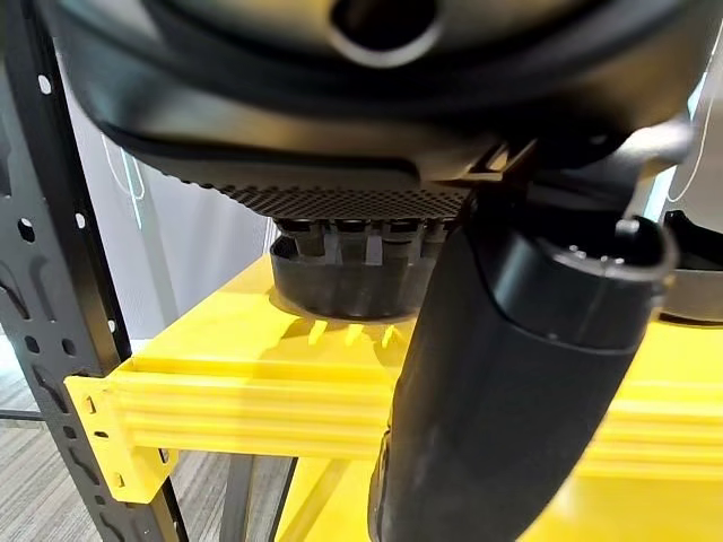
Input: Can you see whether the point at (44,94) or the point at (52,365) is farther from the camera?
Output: The farther one is the point at (52,365).
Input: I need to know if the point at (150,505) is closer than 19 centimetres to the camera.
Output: No.
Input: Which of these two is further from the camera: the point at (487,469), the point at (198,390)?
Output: I'd go with the point at (198,390).
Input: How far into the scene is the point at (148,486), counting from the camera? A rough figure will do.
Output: Depth: 24 centimetres.
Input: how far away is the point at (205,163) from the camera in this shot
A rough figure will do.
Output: 6 centimetres, roughly.
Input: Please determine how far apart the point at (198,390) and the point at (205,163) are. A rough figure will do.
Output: Around 18 centimetres, point to point.
